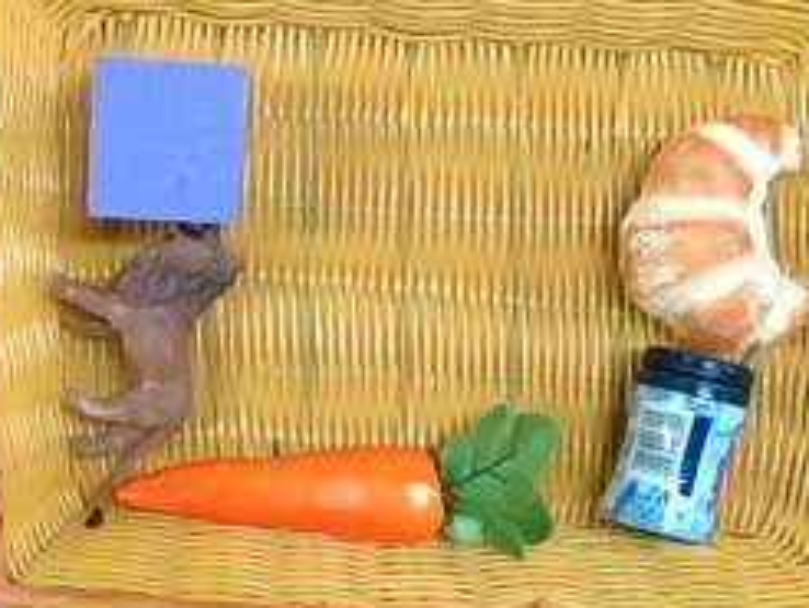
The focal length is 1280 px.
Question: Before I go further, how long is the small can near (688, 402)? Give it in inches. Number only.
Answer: 3.0

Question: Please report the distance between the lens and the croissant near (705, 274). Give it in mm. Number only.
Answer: 521

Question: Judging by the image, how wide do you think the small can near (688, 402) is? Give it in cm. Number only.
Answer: 4.2

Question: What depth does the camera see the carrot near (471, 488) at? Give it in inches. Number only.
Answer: 21.6

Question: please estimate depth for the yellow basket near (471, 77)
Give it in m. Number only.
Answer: 0.552

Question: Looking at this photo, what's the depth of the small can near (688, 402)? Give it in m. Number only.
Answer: 0.530

